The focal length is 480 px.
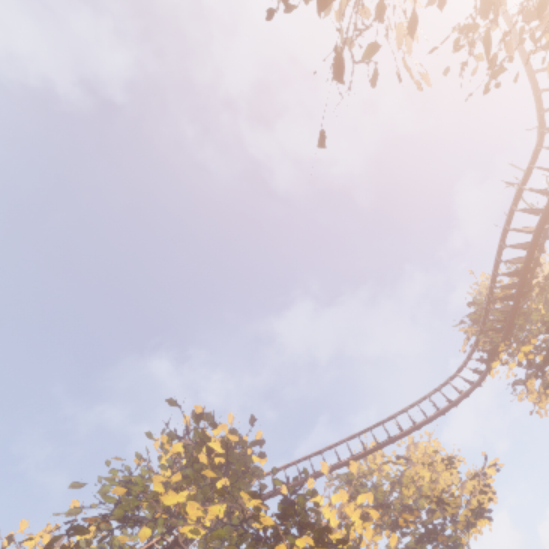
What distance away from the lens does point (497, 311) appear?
25889 millimetres

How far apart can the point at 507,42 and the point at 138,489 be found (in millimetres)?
19509

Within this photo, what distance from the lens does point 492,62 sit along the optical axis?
368 inches

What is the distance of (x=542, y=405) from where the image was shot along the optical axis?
2545cm

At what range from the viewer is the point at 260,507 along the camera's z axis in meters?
15.5

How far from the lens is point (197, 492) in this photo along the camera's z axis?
830 inches

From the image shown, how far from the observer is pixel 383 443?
94.9 ft

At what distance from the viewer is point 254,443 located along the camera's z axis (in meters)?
27.3

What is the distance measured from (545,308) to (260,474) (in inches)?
707

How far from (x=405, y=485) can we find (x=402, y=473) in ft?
6.91

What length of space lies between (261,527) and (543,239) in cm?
1764

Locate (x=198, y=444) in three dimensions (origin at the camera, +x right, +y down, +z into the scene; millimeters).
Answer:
(-3534, 8276, 22378)

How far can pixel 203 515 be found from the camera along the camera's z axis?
20417 mm

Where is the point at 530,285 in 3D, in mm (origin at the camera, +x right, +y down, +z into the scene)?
(13557, 718, 24217)

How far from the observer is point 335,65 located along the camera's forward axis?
815cm

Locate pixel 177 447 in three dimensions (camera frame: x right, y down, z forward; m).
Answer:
(-4.54, 8.44, 22.51)
